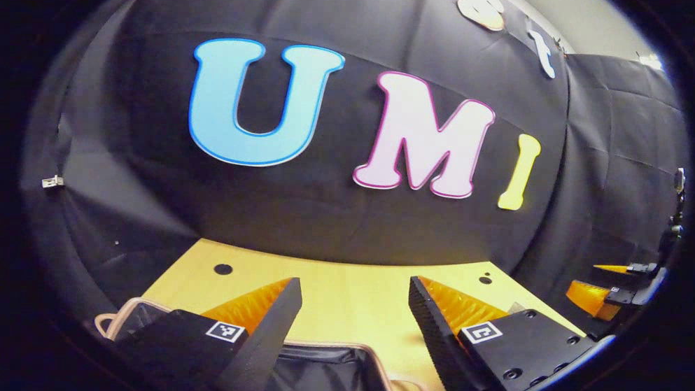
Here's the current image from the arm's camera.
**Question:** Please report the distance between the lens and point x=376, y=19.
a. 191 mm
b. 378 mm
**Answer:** b. 378 mm

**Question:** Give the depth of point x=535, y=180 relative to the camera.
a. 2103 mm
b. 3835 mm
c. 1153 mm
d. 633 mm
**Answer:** d. 633 mm

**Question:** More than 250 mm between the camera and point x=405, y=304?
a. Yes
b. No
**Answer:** a. Yes

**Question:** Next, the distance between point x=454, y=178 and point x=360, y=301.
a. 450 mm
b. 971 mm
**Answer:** a. 450 mm

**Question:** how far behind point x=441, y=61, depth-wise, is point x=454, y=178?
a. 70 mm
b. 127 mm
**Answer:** b. 127 mm

